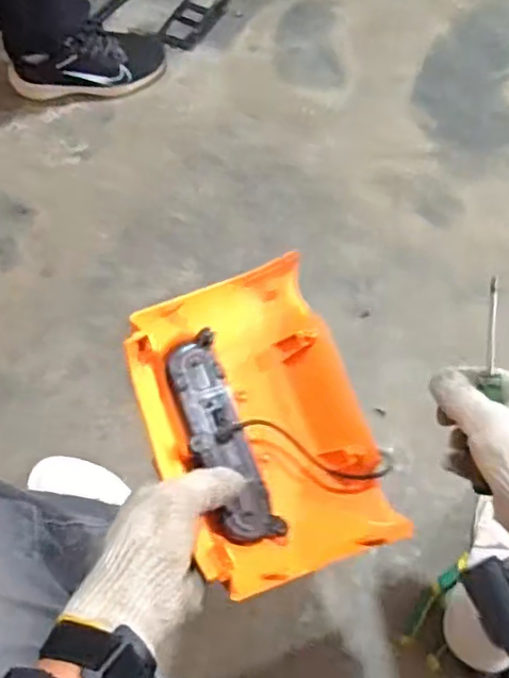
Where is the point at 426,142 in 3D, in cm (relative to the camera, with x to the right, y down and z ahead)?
(28.2, -32.4, 102.5)

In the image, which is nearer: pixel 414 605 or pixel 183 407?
pixel 183 407

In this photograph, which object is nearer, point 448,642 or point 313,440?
point 313,440

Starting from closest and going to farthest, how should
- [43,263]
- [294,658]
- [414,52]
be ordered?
[294,658] → [43,263] → [414,52]

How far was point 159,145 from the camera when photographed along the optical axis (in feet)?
3.33

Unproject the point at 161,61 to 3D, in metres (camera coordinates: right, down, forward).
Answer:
(-0.160, -0.478, 1.061)

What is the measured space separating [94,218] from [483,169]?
2.079 feet

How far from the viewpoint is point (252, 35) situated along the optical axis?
1.08m

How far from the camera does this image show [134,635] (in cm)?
37.3

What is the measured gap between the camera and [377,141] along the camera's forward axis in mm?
1015

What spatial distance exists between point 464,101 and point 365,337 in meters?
0.47

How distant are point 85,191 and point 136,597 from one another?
744mm

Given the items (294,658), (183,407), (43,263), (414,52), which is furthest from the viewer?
(414,52)

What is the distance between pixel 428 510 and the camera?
0.87 meters

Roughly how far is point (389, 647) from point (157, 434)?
0.53m

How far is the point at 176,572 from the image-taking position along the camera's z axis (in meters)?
0.40

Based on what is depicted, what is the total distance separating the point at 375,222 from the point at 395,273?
3.53 inches

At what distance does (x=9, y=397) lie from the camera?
2.831 ft

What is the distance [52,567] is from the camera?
1.470 ft

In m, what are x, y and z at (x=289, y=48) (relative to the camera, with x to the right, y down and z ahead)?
(0.060, -0.503, 1.070)

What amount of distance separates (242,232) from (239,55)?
0.34 metres

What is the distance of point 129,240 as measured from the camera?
3.219ft

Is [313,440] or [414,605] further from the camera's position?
[414,605]
